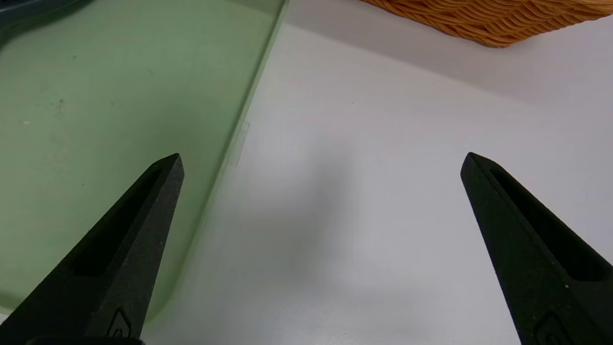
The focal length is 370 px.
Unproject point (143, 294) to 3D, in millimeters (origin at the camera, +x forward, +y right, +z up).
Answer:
(83, -38, -29)

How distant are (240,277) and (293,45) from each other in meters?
0.162

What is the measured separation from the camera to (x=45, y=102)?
0.693 feet

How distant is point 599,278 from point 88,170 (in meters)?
0.226

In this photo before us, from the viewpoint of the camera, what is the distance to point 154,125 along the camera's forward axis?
22.0cm

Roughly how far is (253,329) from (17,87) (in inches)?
7.89

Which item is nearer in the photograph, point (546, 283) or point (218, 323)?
point (546, 283)

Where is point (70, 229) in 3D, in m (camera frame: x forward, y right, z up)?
(0.192, -0.129, -0.031)

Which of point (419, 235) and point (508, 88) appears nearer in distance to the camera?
point (419, 235)

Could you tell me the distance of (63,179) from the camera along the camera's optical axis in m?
0.199

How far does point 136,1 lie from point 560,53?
330mm

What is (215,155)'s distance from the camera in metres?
0.222

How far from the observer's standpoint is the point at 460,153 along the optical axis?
25.7 cm

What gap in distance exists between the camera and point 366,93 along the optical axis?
0.259m

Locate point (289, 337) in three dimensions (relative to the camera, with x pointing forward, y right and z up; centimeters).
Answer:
(19.7, -1.0, -9.1)

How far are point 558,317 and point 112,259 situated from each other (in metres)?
0.090

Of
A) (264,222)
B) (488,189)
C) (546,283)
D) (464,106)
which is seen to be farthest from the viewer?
(464,106)

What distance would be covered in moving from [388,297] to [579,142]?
0.195 metres

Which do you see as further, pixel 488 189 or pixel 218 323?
pixel 218 323

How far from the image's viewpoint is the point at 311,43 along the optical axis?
0.264 metres

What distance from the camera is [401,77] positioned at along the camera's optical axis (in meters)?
0.269

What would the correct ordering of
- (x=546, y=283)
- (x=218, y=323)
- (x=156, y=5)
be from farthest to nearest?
(x=156, y=5) → (x=218, y=323) → (x=546, y=283)

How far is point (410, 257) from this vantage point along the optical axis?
8.90 inches
